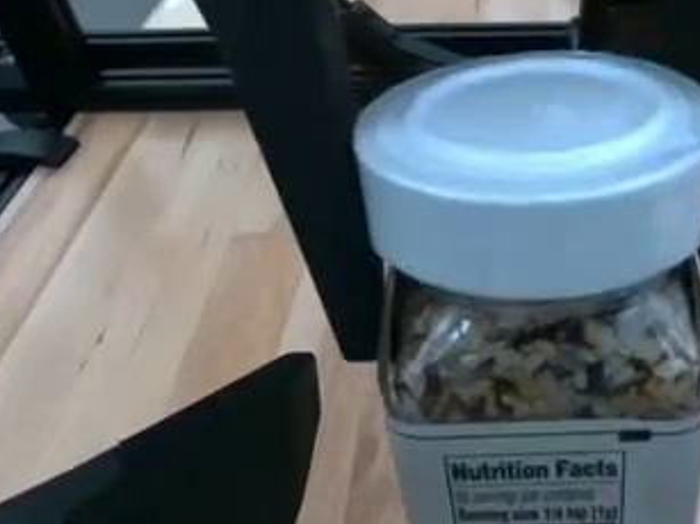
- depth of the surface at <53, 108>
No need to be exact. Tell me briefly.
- Roughly 53 cm.
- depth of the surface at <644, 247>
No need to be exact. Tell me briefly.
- Roughly 7 cm.
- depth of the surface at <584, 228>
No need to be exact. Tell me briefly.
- Roughly 7 cm.
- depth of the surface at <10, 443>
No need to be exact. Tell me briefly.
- Roughly 35 cm.
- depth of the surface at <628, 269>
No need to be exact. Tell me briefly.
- Roughly 7 cm.
